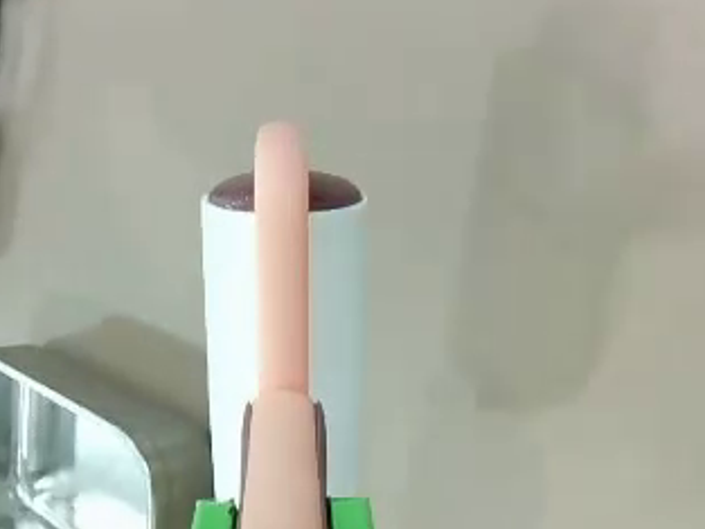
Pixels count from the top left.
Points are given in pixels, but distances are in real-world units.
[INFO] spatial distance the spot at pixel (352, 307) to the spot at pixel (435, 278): 0.116 m.
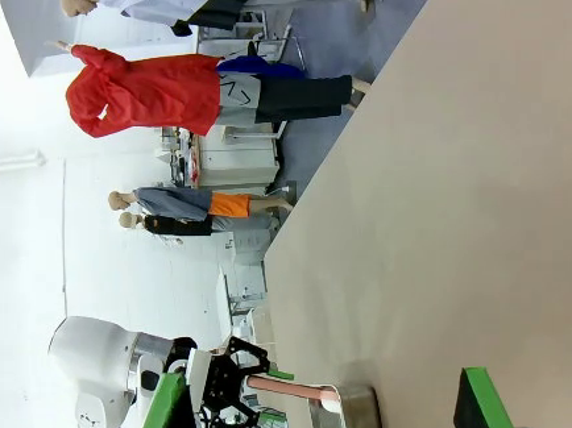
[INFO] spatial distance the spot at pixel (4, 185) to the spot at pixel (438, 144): 6.051 m.
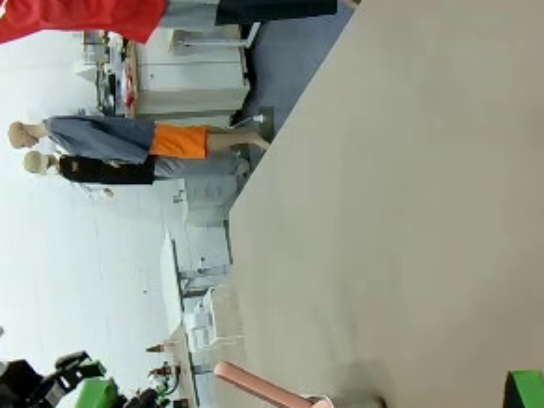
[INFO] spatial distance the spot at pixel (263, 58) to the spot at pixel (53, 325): 2.670 m.
